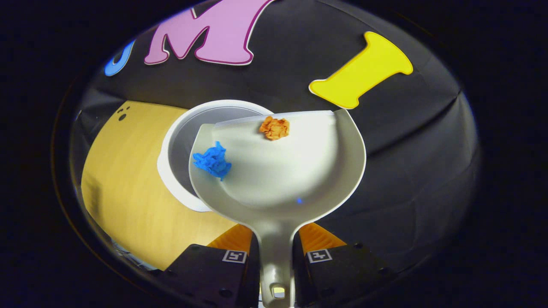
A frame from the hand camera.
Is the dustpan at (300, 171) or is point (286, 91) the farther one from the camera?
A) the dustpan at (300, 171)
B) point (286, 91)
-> B
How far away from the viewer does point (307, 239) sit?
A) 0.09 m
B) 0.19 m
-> A
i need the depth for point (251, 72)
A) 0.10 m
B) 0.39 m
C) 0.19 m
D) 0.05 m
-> C
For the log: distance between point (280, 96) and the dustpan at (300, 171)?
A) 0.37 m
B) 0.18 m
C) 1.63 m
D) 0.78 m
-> B
